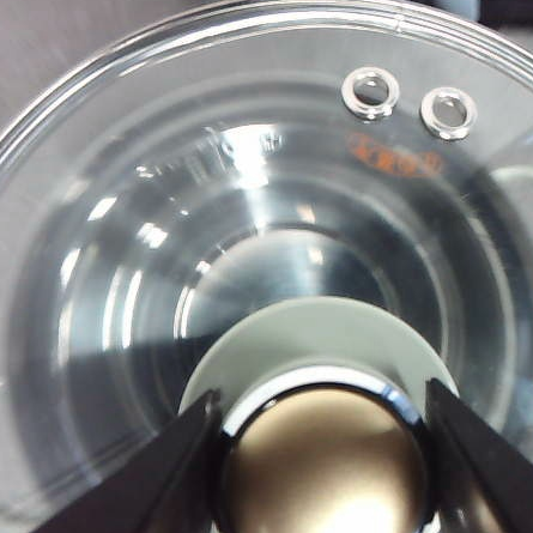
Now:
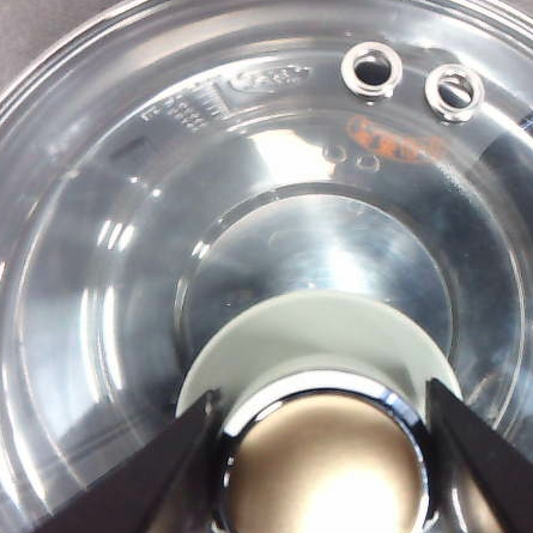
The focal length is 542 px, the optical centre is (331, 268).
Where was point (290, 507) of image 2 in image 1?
moved
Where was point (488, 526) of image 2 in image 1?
on the gripper
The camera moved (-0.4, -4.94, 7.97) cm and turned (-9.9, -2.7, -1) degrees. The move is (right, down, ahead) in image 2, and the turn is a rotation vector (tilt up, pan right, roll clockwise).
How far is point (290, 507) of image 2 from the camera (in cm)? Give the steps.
Same point in image 1: it moved, so can't triangulate
Estimated depth: about 7.7 cm
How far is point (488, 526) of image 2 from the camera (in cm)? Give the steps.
Same point in image 1: it moves with the camera, so can't triangulate
Estimated depth: about 6.7 cm
